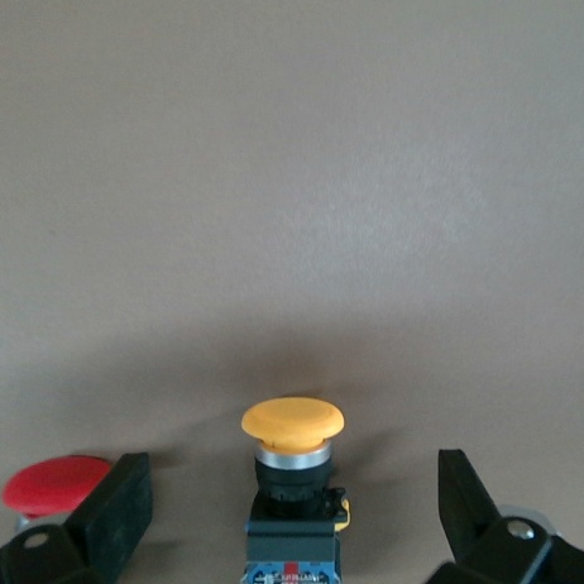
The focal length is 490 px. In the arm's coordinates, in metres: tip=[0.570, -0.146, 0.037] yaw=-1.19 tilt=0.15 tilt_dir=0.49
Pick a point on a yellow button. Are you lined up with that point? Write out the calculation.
Yellow button: pixel (292, 422)
Going straight down, the gripper lands at: (298, 441)
Gap right in the image: about -0.003 m
Gap up in the image: about 0.006 m
Image right, in the arm's axes = (cos(yaw), sin(yaw)) = (cos(-1.19), sin(-1.19)) = (0.372, -0.928)
Image up, in the arm's axes = (-sin(yaw), cos(yaw)) = (0.928, 0.372)
Move = gap right * image right + gap up * image up = -0.003 * (0.372, -0.928) + 0.006 * (0.928, 0.372) = (0.004, 0.005) m
Goal = tip + move = (0.570, -0.146) + (0.004, 0.005) = (0.574, -0.141) m
Distance to move = sqrt(0.004^2 + 0.005^2) = 0.006 m
Lined up (within 0.02 m)? 0.006 < 0.02, so yes
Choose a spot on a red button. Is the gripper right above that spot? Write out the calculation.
Red button: pixel (52, 484)
Going straight down, the gripper lands at: (298, 441)
Gap right in the image: about -0.099 m
Gap up in the image: about -0.018 m
Image right, in the arm's axes = (cos(yaw), sin(yaw)) = (cos(-1.19), sin(-1.19)) = (0.372, -0.928)
Image up, in the arm's axes = (-sin(yaw), cos(yaw)) = (0.928, 0.372)
Move = gap right * image right + gap up * image up = -0.099 * (0.372, -0.928) + (-0.018) * (0.928, 0.372) = (-0.054, 0.085) m
Goal = tip + move = (0.570, -0.146) + (-0.054, 0.085) = (0.516, -0.061) m
Distance to move = sqrt((-0.054)^2 + 0.085^2) = 0.101 m
Lined up (within 0.02 m)? 0.101 >= 0.02, so no
